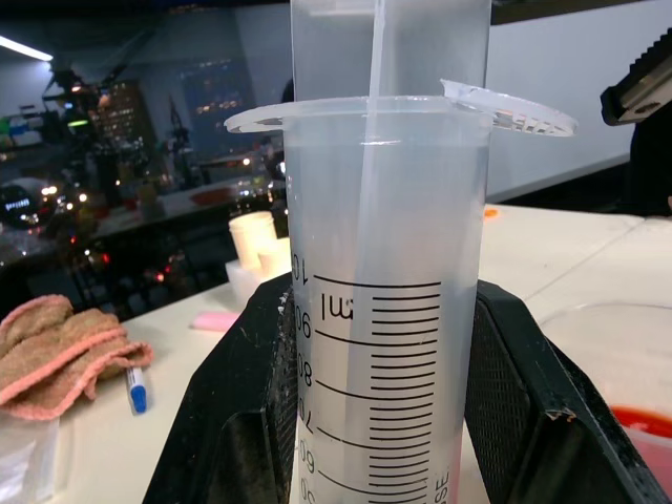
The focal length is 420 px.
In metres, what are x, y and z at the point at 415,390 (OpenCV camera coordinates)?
(0.015, 0.025, 0.075)

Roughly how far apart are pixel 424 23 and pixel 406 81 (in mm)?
10

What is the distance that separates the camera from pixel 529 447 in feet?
0.198

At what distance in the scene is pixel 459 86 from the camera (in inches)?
2.61

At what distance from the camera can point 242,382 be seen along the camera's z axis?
6.3 centimetres

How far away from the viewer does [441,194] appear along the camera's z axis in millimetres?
69

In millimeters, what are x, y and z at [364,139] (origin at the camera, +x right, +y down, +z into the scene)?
(5, -19, 67)

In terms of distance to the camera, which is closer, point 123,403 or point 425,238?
point 425,238

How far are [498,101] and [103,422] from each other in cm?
46.6

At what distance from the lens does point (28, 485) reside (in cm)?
34.3

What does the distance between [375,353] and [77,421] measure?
18.08 inches

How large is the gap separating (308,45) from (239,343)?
0.055 meters

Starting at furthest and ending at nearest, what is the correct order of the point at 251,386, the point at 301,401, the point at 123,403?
the point at 123,403 → the point at 301,401 → the point at 251,386

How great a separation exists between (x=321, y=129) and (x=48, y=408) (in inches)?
19.05

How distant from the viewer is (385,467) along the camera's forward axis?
0.257ft

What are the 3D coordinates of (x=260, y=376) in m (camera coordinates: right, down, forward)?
(-0.011, 0.019, 0.064)

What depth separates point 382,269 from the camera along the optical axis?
0.070 metres

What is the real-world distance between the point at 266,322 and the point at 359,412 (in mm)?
24

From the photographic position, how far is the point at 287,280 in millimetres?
89

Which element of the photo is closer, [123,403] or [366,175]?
[366,175]

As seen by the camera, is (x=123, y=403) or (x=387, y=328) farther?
(x=123, y=403)

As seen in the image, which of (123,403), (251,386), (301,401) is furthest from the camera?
(123,403)

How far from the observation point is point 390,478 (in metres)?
0.079
